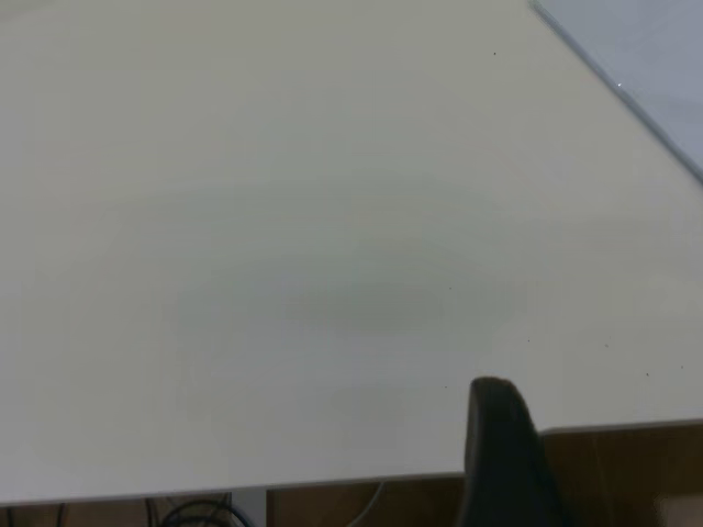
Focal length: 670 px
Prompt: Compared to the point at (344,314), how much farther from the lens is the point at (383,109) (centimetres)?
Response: About 7.7 cm further away.

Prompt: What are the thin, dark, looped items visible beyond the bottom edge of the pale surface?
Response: They appear to be black cables.

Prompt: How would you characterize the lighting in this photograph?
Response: Dim and soft, with slight shading

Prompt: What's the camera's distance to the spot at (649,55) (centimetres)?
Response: Roughly 59.1 cm from the viewpoint.

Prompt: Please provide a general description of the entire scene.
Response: A mostly bare, pale surface resembling a tabletop fills the view, with a few tiny dark specks on it and part of a light grey, flat item with a darker edge at the upper right. A dark, rounded shape, probably a gripper finger, projects from the bottom of the frame. Beyond the lower edge of the surface, there is a brown area with several cables.

